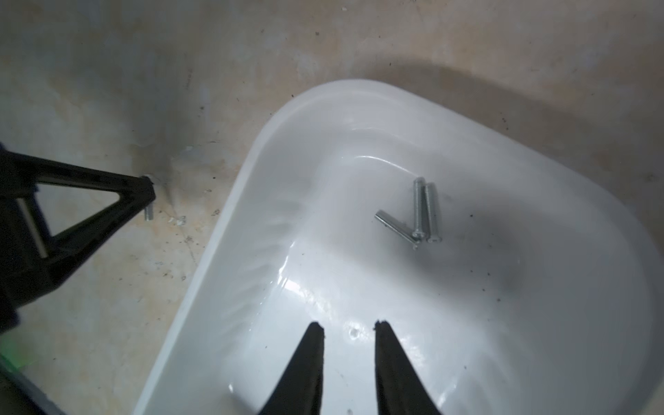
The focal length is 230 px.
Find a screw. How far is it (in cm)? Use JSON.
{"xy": [430, 191], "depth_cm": 14.5}
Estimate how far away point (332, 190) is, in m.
0.160
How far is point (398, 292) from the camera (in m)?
0.150
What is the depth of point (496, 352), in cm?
13.7
